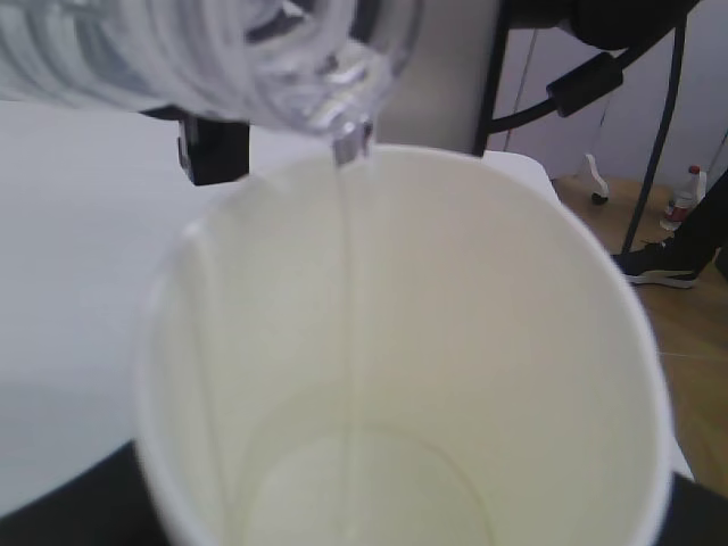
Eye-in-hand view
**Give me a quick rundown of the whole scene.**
A white cup fills most of the view, with its open top facing the camera and a blurry clear container tilted over it, as if pouring. Behind them are a white table-like surface and some black equipment with cables. On the right, a dark shoe and a clear bottle with a red cap are on a brown floor.

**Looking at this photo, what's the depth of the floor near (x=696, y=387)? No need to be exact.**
1.5 m, roughly.

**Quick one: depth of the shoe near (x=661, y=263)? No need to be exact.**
1.9 m, roughly.

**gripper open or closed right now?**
Partly open, jaws around an object

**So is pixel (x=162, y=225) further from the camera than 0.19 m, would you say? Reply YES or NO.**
YES

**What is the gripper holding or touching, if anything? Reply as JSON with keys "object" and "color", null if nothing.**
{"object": "cup", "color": "white"}

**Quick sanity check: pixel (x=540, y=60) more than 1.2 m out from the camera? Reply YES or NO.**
YES

